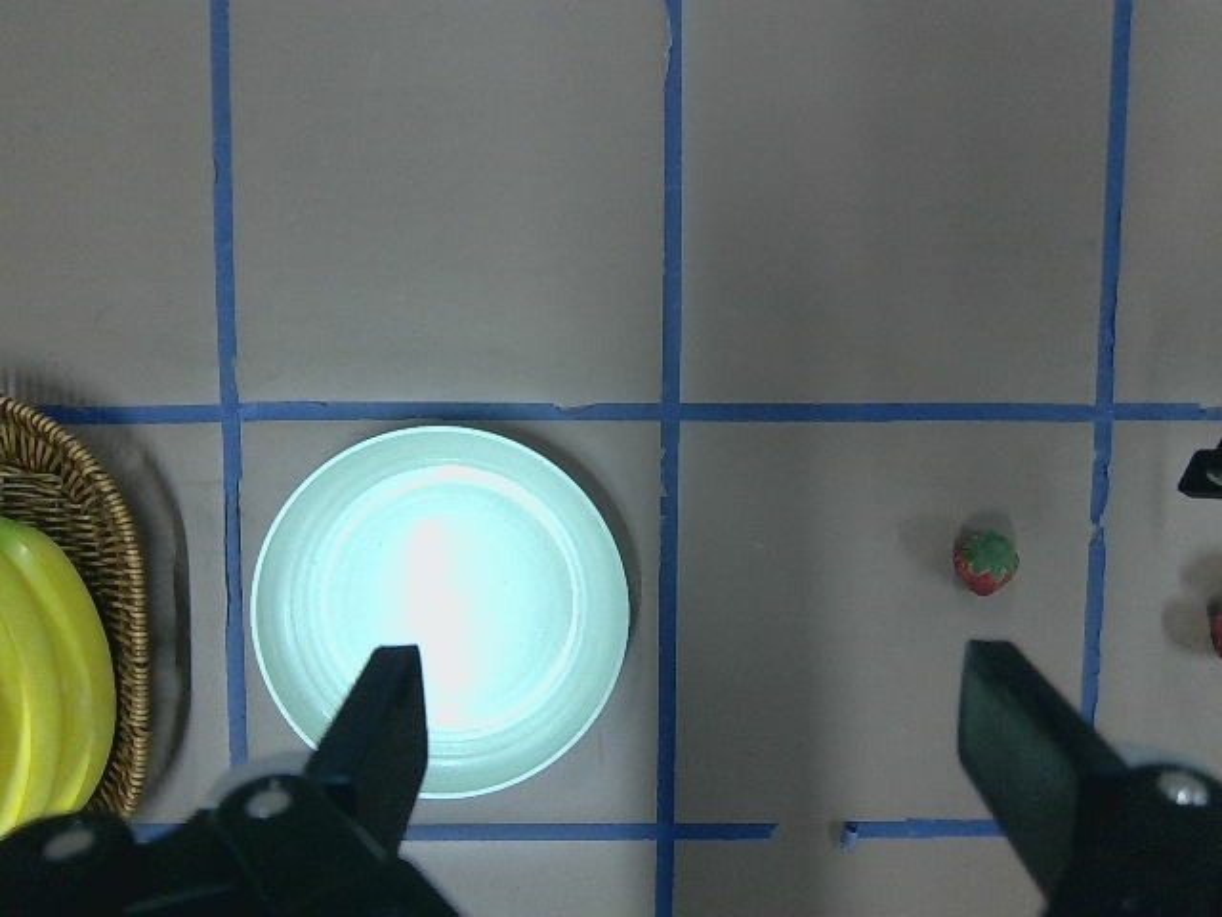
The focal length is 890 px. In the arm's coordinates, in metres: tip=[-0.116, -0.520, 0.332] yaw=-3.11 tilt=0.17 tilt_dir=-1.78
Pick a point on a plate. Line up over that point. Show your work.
Plate: pixel (443, 539)
Spot straight below the gripper: (638, 499)
Gap right in the picture ≈ -0.106 m
Gap up in the picture ≈ -0.020 m
Picture right, in the arm's axes = (cos(yaw), sin(yaw)) = (cos(-3.11), sin(-3.11)) = (-1.000, -0.032)
Picture up, in the arm's axes = (-sin(yaw), cos(yaw)) = (0.032, -1.000)
Move = gap right × picture right + gap up × picture up = -0.106 × (-1.000, -0.032) + (-0.020) × (0.032, -1.000) = (0.105, 0.023) m
Goal = tip + move = (-0.116, -0.520) + (0.105, 0.023) = (-0.011, -0.497) m
Length of the move = √(0.105² + 0.023²) = 0.107 m
Lined up before moving (within 0.02 m)? 0.107 ≥ 0.02, so no
